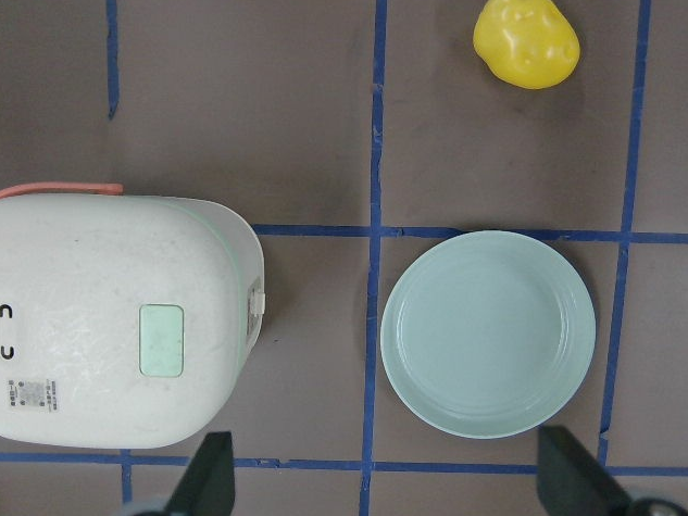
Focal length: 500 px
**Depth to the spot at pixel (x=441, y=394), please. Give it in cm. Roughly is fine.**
49 centimetres

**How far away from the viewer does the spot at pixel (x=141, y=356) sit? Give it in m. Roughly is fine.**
0.31 metres

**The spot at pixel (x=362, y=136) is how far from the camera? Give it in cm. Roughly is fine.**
47 centimetres

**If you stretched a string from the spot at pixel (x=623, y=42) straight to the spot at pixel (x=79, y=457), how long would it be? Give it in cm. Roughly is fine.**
66 centimetres

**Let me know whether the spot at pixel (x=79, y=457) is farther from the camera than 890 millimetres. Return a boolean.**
false

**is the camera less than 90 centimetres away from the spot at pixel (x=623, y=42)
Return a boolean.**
true

